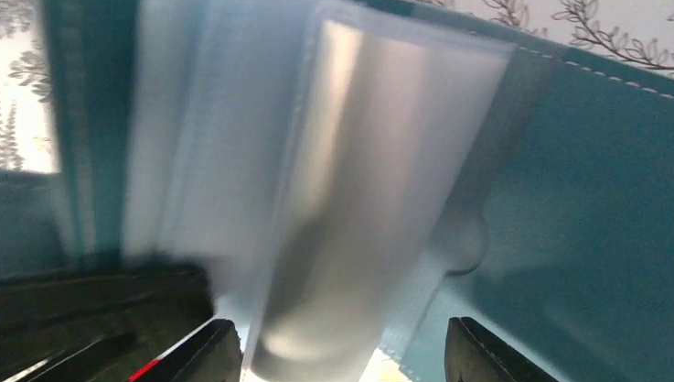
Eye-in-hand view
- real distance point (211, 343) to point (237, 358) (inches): 0.7
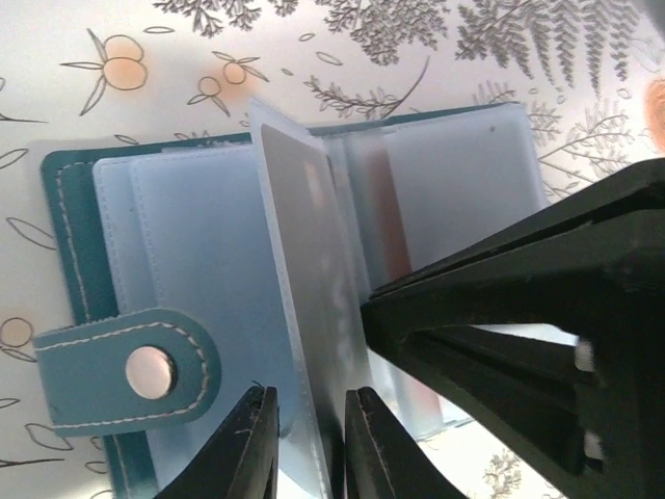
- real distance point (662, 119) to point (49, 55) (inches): 10.5
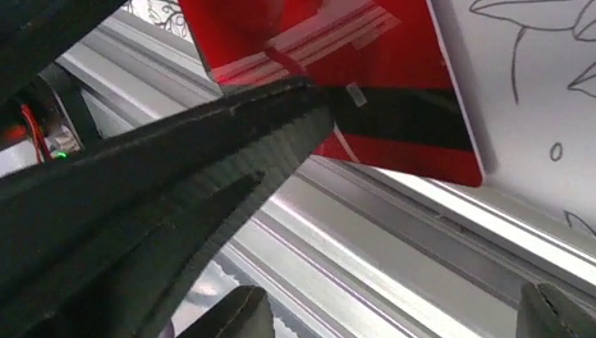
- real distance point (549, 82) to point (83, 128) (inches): 10.0
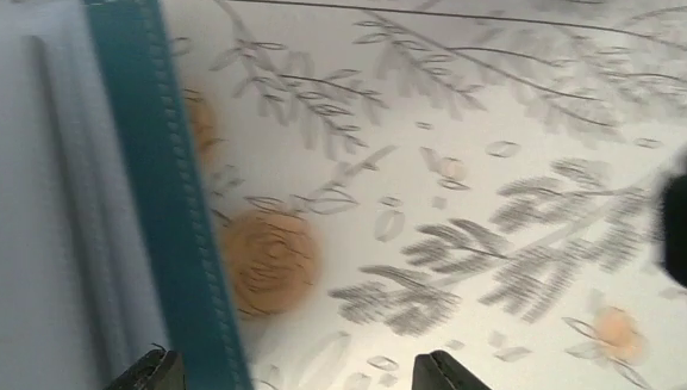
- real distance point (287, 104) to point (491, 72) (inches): 2.3
